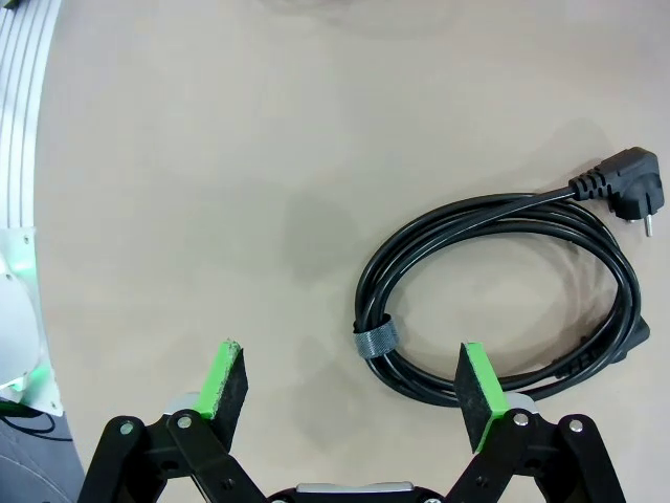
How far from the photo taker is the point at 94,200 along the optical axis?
0.194 metres

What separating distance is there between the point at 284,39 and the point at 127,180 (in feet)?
0.387

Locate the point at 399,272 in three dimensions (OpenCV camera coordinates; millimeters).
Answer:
(29, 5, 174)

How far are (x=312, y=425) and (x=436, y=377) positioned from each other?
0.249ft

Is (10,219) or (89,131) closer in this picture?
(89,131)

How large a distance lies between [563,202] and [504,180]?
0.113ft

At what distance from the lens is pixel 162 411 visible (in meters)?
0.207

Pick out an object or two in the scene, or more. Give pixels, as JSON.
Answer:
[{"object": "grey band", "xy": [376, 339]}]

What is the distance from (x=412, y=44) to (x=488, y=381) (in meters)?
0.166

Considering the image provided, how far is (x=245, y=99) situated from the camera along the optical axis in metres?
0.183

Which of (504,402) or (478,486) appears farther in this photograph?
(504,402)

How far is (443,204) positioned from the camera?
0.184 metres

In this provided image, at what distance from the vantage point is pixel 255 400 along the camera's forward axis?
0.202m

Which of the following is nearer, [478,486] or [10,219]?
[478,486]

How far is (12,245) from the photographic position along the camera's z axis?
0.343 m

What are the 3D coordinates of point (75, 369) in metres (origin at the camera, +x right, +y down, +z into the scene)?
(-0.178, 0.074, 0.208)

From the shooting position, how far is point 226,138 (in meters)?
0.186

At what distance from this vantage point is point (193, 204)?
19.1 centimetres
